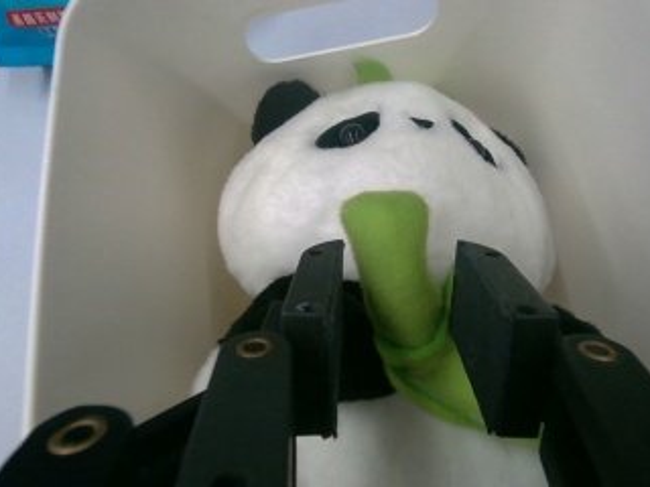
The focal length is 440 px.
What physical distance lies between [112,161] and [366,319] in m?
0.10

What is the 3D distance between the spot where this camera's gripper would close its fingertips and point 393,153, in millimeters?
42

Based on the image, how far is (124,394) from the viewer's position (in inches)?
5.35

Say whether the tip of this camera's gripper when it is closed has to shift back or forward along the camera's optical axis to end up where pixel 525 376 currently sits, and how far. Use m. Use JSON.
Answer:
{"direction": "back", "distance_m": 0.041}

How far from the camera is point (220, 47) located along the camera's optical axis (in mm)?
187

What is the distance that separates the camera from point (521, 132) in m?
0.21

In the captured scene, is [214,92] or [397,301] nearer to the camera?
[397,301]

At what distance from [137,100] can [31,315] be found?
9.1 centimetres

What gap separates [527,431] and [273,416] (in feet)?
0.15

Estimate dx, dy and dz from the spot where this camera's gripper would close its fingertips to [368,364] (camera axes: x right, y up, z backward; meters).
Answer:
(-0.006, -0.024, 0.002)

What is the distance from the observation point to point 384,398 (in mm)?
113

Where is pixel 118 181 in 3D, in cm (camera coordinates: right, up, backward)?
(-6.9, 2.1, -15.4)

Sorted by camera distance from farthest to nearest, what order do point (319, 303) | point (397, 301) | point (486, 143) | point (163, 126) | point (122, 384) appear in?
point (163, 126), point (486, 143), point (122, 384), point (397, 301), point (319, 303)

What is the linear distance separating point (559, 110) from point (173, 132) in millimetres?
163

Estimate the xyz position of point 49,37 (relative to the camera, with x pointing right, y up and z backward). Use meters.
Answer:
(-0.175, 0.132, -0.292)

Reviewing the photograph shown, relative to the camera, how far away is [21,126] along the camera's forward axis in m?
0.33

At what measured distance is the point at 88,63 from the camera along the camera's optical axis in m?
0.15

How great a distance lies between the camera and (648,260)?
14.3 cm

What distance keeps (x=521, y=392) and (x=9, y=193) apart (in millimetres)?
347

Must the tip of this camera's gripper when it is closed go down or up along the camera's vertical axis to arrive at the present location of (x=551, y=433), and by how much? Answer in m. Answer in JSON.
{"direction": "down", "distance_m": 0.024}

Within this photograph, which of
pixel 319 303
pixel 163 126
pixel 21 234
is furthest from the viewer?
pixel 21 234

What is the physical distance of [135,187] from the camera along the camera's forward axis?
0.532 ft

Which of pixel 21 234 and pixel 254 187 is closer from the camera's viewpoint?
pixel 254 187

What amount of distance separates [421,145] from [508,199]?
1.51 inches

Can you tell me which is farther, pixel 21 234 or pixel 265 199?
pixel 21 234

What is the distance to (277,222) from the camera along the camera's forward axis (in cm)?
13.9

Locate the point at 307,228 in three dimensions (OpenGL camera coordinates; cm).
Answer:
(-0.5, 0.5, -13.4)
